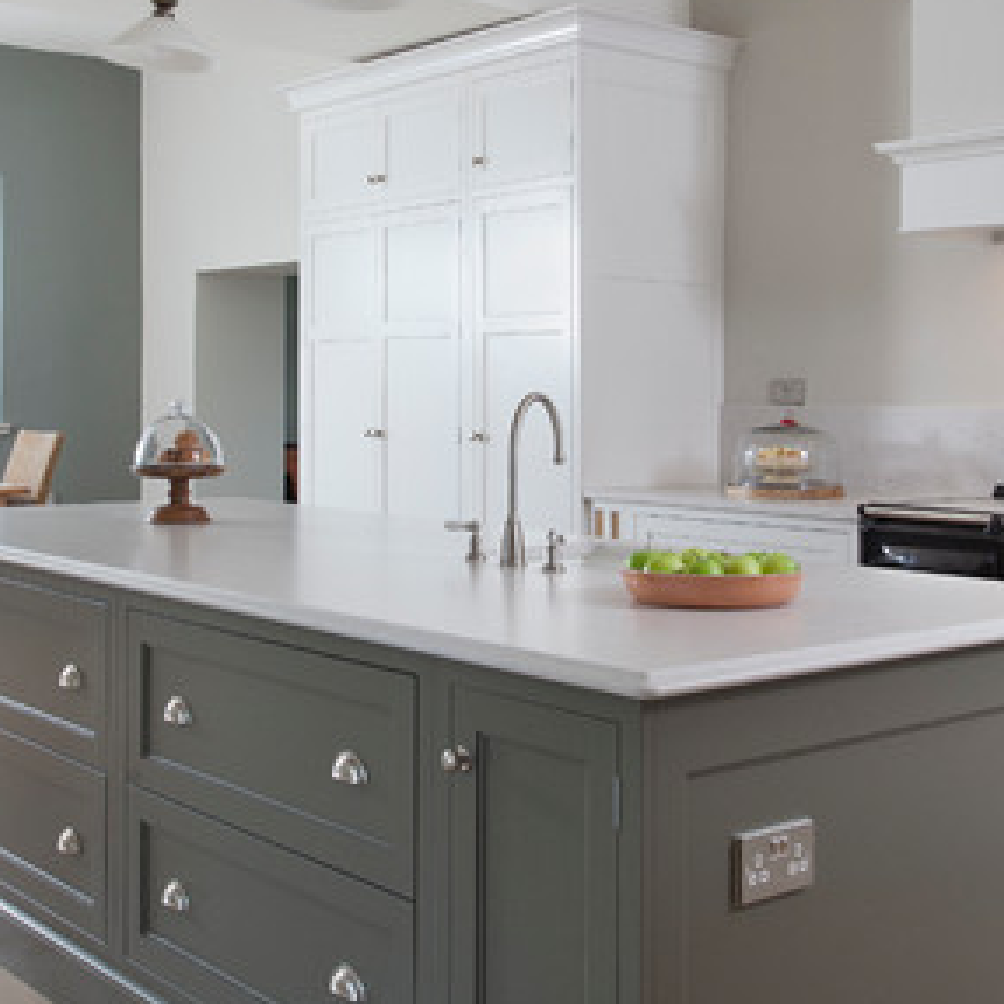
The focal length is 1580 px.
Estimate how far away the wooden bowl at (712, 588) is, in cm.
231.1
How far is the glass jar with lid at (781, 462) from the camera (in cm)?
503.1
